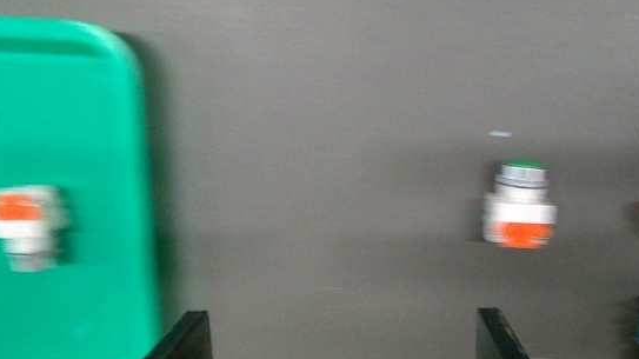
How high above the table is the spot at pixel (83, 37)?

It's 1.0 in up.

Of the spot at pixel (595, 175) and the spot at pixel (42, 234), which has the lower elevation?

It's the spot at pixel (595, 175).

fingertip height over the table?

The tips are 7.9 in up.

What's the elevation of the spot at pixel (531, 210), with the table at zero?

It's 1.1 in up.

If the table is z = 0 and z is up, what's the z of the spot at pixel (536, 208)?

Its height is 1.1 in.

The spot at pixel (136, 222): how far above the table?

It's 1.2 in up.

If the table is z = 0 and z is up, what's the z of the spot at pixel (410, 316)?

Its height is 0.0 in.

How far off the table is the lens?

It's 13.6 in up.

